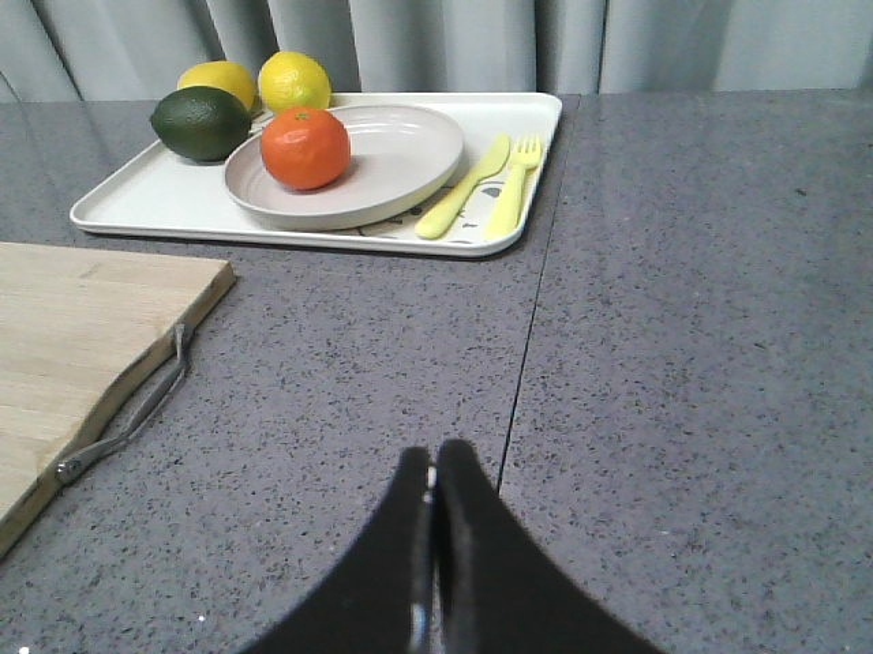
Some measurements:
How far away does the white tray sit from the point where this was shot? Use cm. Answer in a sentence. I'd say 58.1 cm.
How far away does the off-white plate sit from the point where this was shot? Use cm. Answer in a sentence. I'd say 58.6 cm.
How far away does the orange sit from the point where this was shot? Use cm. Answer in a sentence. I'd say 52.3 cm.
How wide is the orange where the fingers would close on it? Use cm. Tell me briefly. 6.9 cm
